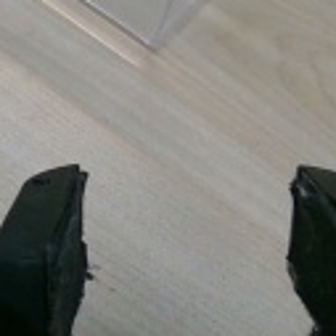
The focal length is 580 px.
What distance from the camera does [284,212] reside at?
0.547 feet

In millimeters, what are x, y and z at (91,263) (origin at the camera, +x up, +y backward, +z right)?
(-24, -143, -19)

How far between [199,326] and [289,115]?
76 mm

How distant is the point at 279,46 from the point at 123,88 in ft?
0.197

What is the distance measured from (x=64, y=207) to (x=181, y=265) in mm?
70

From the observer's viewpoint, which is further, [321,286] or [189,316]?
[189,316]

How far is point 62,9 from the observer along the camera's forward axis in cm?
17.9

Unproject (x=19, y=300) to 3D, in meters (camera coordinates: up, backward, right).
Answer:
(-0.017, -0.072, -0.019)

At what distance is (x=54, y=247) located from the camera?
0.248ft

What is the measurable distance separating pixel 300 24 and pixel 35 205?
0.486ft

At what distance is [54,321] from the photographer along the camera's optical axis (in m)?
0.075

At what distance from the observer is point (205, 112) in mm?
176

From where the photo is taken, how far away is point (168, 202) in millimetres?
157

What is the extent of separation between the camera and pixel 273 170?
0.173 meters

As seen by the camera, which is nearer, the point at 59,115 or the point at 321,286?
the point at 321,286

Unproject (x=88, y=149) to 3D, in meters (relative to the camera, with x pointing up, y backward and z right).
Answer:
(0.005, -0.159, -0.022)

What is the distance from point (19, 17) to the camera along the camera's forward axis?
17.3cm

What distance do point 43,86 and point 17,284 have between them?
0.102 metres

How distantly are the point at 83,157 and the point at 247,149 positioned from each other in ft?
0.163

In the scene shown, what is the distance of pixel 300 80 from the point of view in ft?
0.634
